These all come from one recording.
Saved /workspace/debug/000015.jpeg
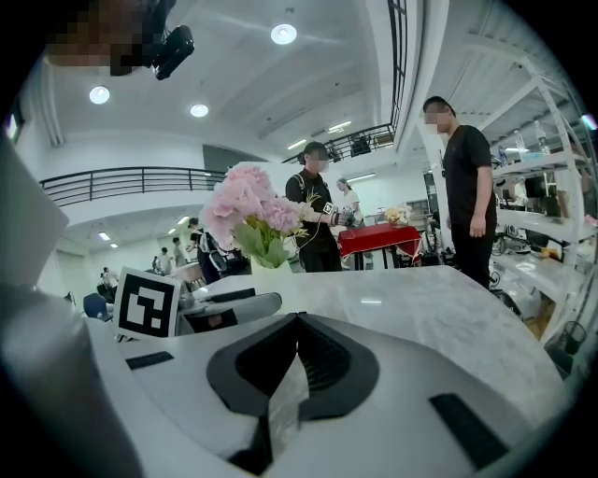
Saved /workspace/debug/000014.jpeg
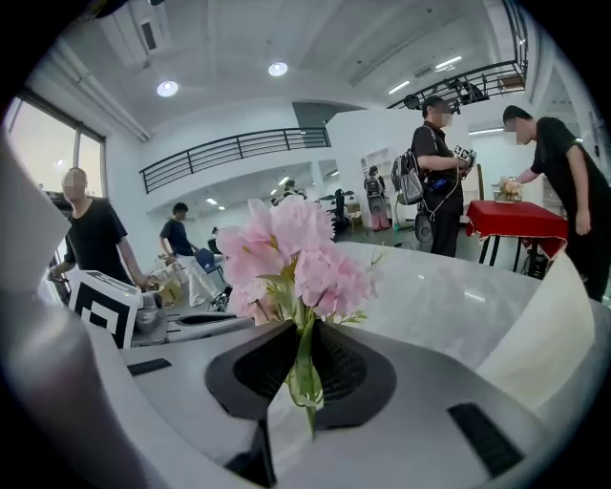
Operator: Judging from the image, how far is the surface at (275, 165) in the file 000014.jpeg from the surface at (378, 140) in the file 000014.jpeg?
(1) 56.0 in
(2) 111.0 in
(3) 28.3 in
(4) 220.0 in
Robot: 2
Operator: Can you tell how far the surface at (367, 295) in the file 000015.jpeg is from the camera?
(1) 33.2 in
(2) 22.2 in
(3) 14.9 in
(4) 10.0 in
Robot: 3
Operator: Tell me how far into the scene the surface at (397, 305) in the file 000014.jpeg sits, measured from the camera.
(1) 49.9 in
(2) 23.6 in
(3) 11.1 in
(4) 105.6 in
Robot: 3
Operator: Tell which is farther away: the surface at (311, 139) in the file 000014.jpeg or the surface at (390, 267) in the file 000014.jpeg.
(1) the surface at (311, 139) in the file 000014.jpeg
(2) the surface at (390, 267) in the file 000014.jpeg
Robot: 1
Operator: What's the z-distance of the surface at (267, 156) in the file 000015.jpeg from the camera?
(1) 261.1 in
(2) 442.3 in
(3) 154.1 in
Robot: 1
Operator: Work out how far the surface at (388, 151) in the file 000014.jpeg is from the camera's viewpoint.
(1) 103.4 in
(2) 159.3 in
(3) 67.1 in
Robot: 1
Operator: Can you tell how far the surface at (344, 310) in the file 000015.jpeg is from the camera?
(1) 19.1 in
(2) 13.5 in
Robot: 2
